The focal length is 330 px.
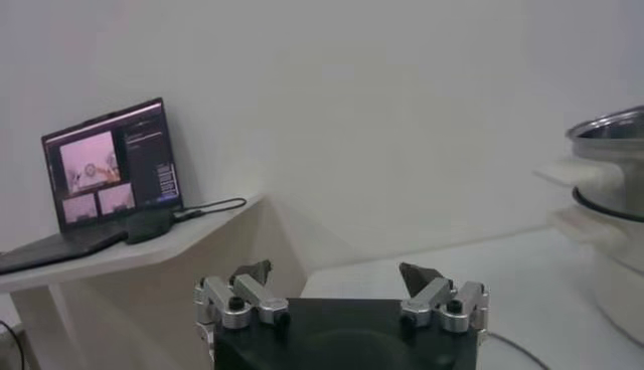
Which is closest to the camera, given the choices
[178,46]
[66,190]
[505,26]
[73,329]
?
[505,26]

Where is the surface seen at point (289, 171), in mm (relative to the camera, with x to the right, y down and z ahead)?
(-75, -33, 723)

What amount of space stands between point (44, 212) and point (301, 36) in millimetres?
818

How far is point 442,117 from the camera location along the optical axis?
0.642m

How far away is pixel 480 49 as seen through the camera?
60.7 cm

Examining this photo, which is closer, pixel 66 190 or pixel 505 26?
pixel 505 26

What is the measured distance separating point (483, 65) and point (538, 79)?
10.1 cm

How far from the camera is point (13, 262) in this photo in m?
0.538

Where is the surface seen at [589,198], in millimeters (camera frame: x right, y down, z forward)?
(287, 13, 354)

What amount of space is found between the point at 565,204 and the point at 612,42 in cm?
29.0

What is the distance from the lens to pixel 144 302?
0.867 metres

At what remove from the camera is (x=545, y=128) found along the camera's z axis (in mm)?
610

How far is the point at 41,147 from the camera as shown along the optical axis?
83.8 cm

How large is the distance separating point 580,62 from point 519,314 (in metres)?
0.456

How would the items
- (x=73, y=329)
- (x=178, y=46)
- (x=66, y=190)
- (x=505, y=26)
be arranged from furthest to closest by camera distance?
(x=73, y=329) → (x=66, y=190) → (x=178, y=46) → (x=505, y=26)

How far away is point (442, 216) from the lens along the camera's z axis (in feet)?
2.217

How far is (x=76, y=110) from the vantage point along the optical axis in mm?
798

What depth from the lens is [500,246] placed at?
24.35 inches

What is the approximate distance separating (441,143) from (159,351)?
895 millimetres

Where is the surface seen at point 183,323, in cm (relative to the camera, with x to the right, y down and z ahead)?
(-36.4, 35.5, 85.6)

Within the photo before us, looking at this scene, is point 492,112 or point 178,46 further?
point 178,46

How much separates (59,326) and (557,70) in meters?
1.153
